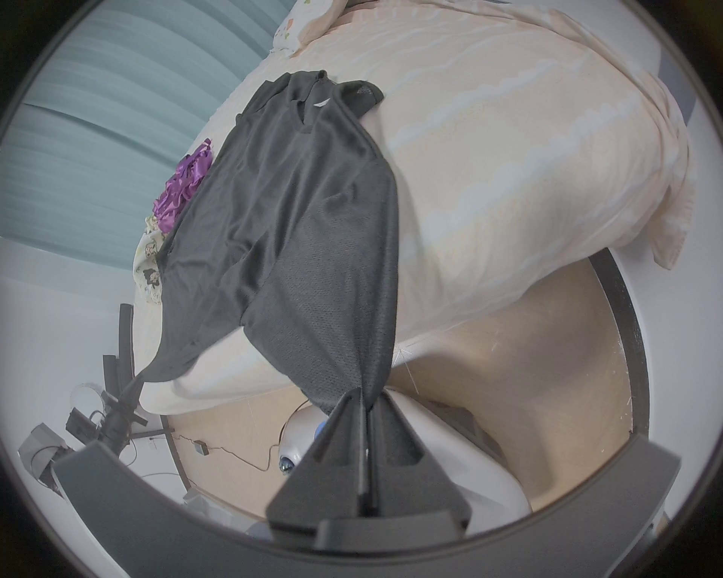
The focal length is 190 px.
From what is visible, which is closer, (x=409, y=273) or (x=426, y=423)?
(x=409, y=273)

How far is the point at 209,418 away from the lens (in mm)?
987

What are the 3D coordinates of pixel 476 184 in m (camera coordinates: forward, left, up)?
(0.101, -0.071, 0.064)

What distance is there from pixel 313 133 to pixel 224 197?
0.202 meters

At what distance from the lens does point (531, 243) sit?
0.102 meters

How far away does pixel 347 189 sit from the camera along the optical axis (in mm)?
134

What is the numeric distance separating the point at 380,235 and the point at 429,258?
0.113 ft

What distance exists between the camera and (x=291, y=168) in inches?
7.10

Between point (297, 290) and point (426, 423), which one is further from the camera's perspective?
point (426, 423)

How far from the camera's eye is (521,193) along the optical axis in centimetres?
8.9

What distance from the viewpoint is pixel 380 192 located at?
0.122 m

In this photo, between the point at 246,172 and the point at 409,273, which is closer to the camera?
the point at 409,273

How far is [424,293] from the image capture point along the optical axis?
131 millimetres

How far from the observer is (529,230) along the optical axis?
9.7cm

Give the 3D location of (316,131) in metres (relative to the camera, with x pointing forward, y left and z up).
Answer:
(0.159, 0.044, 0.156)

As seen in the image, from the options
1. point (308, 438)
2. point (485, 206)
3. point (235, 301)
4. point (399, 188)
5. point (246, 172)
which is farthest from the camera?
point (308, 438)

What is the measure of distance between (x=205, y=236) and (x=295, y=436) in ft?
1.381

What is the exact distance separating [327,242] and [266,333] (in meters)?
0.093

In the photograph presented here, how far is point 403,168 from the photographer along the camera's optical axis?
0.123 meters

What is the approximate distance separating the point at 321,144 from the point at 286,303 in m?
0.148

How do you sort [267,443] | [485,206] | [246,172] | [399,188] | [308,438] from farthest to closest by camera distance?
[267,443]
[308,438]
[246,172]
[399,188]
[485,206]

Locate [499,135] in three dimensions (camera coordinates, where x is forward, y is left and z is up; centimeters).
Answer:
(9.3, -9.4, 10.4)

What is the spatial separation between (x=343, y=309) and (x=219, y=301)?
7.19 inches
